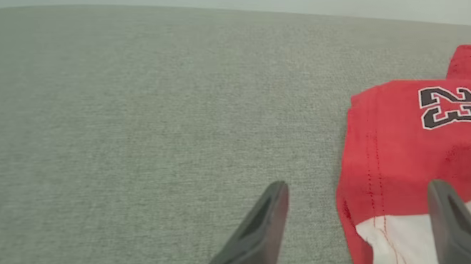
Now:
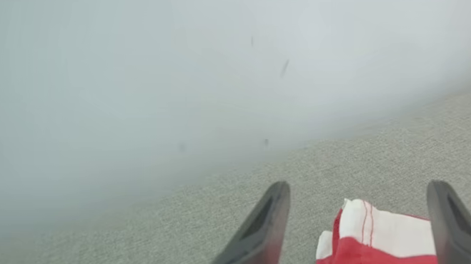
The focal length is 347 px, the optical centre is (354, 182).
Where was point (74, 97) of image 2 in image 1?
out of view
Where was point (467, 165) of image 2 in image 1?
out of view
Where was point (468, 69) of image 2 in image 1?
out of view
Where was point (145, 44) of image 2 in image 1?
out of view
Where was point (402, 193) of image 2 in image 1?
out of view
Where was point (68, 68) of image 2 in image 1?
out of view
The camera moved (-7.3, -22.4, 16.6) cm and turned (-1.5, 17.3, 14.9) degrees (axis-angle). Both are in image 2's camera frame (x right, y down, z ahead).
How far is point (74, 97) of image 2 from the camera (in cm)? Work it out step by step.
In image 1: out of view, so can't triangulate
Depth ≈ 28.7 cm
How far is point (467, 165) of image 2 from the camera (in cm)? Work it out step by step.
In image 1: out of view, so can't triangulate
Depth ≈ 30.8 cm
